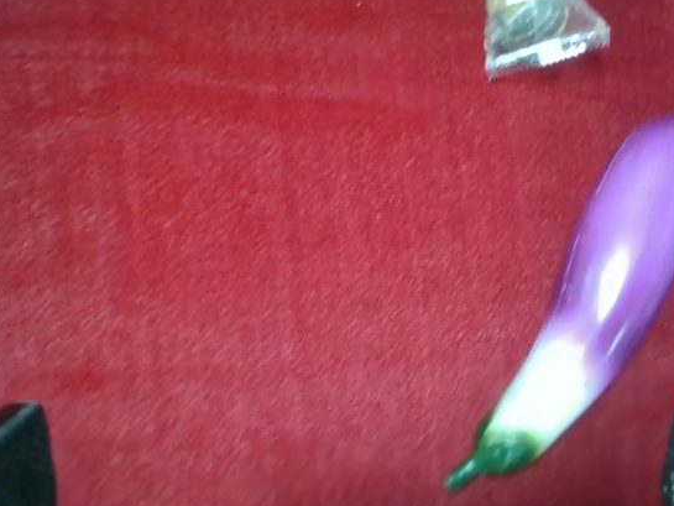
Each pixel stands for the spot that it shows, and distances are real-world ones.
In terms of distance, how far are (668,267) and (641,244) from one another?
0.059ft

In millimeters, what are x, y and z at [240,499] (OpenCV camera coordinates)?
(-44, 111, 340)

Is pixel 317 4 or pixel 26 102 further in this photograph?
pixel 317 4

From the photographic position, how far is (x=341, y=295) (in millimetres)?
356

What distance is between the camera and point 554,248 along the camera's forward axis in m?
0.376

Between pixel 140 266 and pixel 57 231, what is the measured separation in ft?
0.129

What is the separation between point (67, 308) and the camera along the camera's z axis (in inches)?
13.21

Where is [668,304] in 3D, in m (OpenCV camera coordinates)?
(0.166, 0.026, 0.382)

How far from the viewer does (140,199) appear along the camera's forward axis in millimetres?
345

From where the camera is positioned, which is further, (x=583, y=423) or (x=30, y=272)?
(x=583, y=423)

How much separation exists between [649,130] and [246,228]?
194mm

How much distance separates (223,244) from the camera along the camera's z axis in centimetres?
34.9

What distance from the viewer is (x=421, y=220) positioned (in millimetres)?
366

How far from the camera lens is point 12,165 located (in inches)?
13.31

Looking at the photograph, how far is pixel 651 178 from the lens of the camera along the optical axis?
1.124 ft

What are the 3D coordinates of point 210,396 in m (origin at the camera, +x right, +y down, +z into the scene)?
(-0.057, 0.065, 0.342)

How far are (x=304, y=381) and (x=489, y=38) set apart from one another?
18.6cm

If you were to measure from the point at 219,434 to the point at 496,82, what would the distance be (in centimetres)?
21.7

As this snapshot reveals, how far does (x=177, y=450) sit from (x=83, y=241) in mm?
103

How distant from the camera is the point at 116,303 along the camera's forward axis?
339 mm

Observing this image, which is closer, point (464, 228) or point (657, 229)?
point (657, 229)
